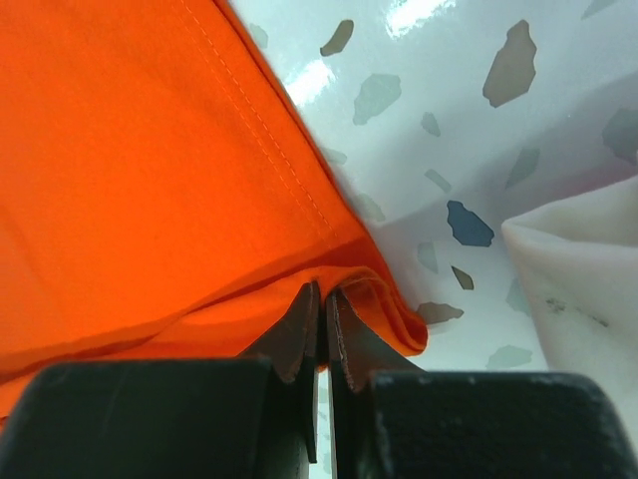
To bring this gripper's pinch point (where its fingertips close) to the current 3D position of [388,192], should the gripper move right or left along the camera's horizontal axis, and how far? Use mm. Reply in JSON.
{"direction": "right", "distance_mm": 24}

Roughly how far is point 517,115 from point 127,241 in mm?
196

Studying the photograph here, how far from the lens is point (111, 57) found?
15.8cm

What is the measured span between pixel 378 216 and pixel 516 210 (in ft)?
0.161

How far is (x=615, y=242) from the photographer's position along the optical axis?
0.099 m

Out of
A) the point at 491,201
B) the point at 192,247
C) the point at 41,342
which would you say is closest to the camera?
the point at 491,201

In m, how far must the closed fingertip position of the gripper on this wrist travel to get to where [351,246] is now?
0.023

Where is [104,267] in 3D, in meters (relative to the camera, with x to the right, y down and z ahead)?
(-0.133, 0.013, 0.233)

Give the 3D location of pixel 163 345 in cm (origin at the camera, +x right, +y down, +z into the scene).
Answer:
(-9.9, 6.1, 23.7)

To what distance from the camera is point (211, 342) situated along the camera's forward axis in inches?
8.46

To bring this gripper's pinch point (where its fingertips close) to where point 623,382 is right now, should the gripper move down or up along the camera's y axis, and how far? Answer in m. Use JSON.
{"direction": "down", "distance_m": 0.018}

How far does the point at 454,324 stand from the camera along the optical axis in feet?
0.547

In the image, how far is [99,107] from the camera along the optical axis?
0.570 ft

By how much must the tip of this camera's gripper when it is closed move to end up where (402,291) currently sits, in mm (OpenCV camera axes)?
(33, 2, 18)

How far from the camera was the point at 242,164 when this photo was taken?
0.159 m

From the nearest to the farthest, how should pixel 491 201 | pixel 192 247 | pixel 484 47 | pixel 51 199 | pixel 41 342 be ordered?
pixel 484 47, pixel 491 201, pixel 192 247, pixel 51 199, pixel 41 342

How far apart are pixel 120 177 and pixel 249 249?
2.98 inches

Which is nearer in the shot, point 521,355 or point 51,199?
point 521,355

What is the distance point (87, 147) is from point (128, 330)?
0.401ft

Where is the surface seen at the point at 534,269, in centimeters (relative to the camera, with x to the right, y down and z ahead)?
(5.5, 0.6, 10.2)

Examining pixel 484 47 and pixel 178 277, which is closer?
pixel 484 47

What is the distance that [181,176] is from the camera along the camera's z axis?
0.576ft

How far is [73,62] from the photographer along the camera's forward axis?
0.166 m

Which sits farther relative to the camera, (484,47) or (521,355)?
(521,355)

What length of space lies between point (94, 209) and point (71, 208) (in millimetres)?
18

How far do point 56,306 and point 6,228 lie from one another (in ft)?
0.206

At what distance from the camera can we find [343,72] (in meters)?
0.131
